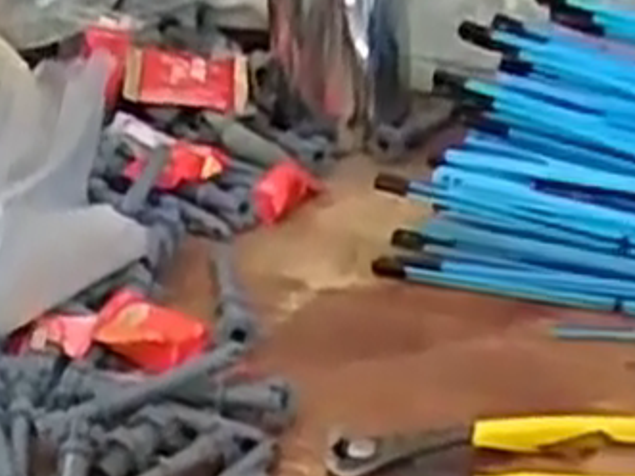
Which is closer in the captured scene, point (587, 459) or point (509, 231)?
point (587, 459)

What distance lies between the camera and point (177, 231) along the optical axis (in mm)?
746

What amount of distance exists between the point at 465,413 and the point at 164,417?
0.431 ft

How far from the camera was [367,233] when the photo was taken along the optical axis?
73.9 centimetres

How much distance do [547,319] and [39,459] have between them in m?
0.242

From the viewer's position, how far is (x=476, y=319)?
0.682 meters

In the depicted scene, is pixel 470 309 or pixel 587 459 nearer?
pixel 587 459

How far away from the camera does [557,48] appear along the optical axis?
77.0cm

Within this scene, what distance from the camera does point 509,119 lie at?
2.411 ft

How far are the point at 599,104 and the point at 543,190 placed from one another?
2.46 inches

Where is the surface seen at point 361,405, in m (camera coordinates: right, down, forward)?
(0.019, 0.073, 0.622)

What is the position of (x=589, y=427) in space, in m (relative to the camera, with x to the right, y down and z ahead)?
(0.109, 0.076, 0.582)

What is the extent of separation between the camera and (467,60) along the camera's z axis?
88.2 centimetres

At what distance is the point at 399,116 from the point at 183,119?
0.424 feet

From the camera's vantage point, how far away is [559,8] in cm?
81.8

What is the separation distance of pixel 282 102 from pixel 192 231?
0.128m

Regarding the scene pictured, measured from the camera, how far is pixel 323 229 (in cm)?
76.1

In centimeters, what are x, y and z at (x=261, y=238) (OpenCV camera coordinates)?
(-3.0, 0.1, 75.4)

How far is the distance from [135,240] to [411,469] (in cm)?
20.9

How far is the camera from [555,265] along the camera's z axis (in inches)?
26.93
